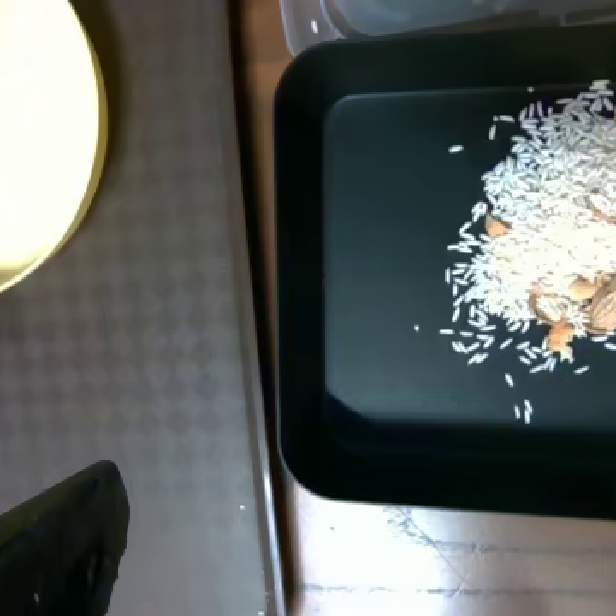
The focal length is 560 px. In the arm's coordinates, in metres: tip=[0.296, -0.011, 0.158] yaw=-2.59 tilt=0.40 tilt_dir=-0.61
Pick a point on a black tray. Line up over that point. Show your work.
Black tray: at (399, 430)
Going straight down, the gripper lands at: (430, 360)
Error right in the image ~ -0.014 m
Error up in the image ~ -0.034 m
Image right, in the arm's axes = (cos(yaw), sin(yaw)) = (cos(-2.59), sin(-2.59)) = (-0.852, -0.524)
Image up, in the arm's axes = (-sin(yaw), cos(yaw)) = (0.524, -0.852)
Move = error right * image right + error up * image up = -0.014 * (-0.852, -0.524) + (-0.034) * (0.524, -0.852) = (-0.006, 0.036) m
Target = tip + move = (0.296, -0.011) + (-0.006, 0.036) = (0.290, 0.025) m
Distance to move = sqrt((-0.006)**2 + 0.036**2) = 0.036 m
Already lined up (within 0.02 m)? 0.036 >= 0.02, so no
